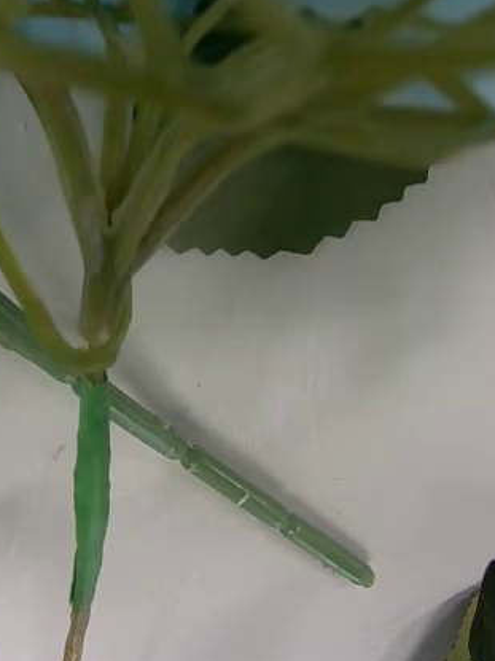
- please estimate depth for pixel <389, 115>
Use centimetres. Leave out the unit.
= 12
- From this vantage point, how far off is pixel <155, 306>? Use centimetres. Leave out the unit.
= 13
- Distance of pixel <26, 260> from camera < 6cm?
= No
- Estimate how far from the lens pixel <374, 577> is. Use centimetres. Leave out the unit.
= 17
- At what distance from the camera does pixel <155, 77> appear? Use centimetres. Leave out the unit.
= 10
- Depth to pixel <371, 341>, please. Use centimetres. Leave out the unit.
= 14
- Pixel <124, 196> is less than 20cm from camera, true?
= Yes
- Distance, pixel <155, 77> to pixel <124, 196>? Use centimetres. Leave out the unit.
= 2
